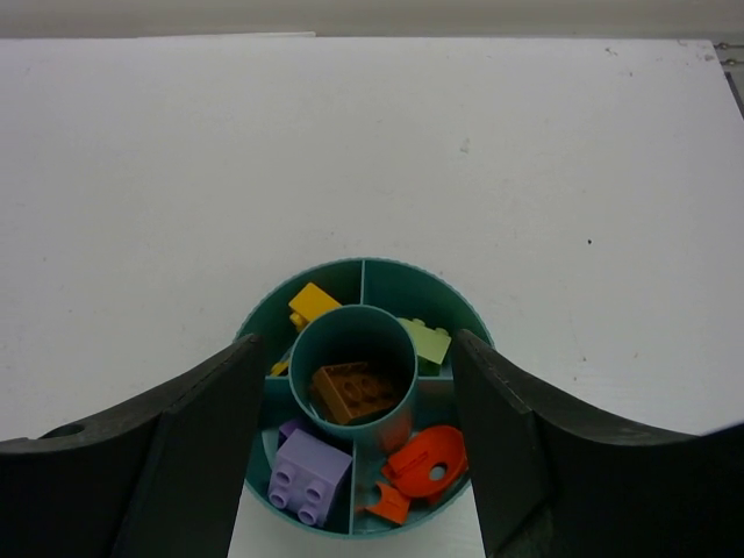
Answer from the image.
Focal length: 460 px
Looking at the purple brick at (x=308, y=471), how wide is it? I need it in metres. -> Probably around 0.032 metres.
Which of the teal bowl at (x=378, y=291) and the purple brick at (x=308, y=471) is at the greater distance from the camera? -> The teal bowl sits farther back.
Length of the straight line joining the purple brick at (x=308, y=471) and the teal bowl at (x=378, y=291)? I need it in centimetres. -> Straight line: 12.4 centimetres.
